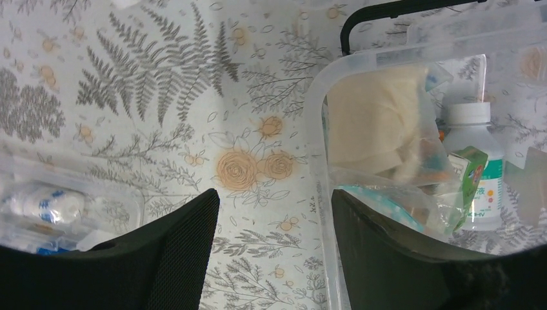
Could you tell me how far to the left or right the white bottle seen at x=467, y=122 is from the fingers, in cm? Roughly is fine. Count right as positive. 17
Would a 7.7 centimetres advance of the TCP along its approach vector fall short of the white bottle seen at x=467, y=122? yes
